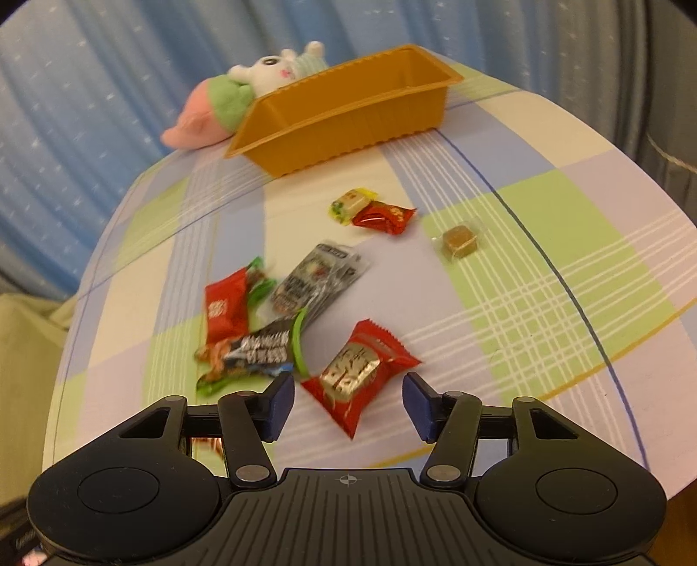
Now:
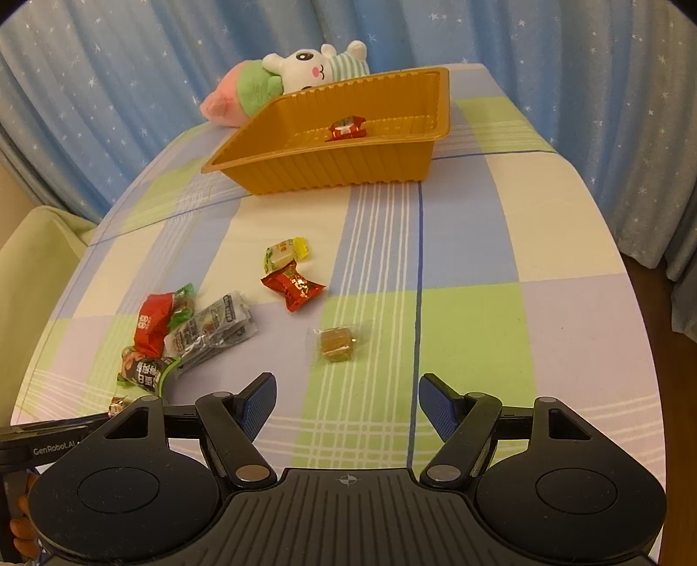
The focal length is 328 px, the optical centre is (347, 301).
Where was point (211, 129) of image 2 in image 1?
[178, 157]
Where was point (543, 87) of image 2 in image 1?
[469, 56]
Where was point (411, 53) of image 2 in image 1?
[350, 48]
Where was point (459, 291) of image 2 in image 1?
[522, 184]
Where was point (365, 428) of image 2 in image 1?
[526, 290]
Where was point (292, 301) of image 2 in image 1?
[394, 226]
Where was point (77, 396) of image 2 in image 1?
hidden
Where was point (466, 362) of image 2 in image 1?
[559, 222]
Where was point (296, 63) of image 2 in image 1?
[264, 69]
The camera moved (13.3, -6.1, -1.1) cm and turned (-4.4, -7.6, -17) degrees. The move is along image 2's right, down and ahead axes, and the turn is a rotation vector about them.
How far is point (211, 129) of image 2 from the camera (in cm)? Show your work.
In image 1: (178, 157)
Lens distortion: too large to triangulate
Depth by eye: about 65.4 cm
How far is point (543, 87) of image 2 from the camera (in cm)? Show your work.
In image 1: (469, 56)
Lens distortion: too large to triangulate
Depth by eye: about 59.1 cm
